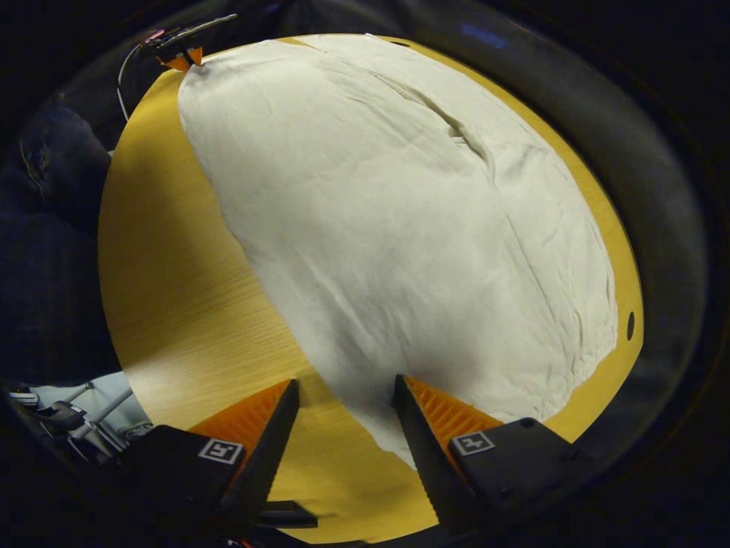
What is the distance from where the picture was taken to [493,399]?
15.2 centimetres

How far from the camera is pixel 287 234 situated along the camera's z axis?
0.15 m

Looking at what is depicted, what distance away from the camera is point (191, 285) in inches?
5.31

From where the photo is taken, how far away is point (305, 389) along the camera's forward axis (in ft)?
0.46

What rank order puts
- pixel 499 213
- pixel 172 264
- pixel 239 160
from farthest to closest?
pixel 499 213 > pixel 239 160 > pixel 172 264

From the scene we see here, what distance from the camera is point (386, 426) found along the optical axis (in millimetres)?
142

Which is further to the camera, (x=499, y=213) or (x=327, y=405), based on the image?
(x=499, y=213)

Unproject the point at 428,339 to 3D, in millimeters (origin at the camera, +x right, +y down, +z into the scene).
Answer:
(43, 48, 154)

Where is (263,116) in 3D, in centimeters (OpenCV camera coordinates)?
(-8.8, -16.8, 16.7)

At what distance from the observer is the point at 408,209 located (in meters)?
0.17

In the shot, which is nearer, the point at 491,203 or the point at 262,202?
the point at 262,202

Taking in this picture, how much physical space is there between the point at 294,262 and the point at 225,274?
0.157 ft

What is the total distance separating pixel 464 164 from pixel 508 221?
0.231 feet

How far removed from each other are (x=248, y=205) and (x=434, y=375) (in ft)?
0.61

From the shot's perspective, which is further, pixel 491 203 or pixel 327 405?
pixel 491 203

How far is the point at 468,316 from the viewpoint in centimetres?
16.1

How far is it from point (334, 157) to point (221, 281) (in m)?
0.13

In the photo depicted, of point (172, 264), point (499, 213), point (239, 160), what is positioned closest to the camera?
point (172, 264)

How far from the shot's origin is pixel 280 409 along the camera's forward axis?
0.10m

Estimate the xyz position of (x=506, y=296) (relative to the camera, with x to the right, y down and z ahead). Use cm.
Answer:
(11.3, 1.9, 17.1)

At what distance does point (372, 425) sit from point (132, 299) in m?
0.21

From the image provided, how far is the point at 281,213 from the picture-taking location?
15.2 centimetres
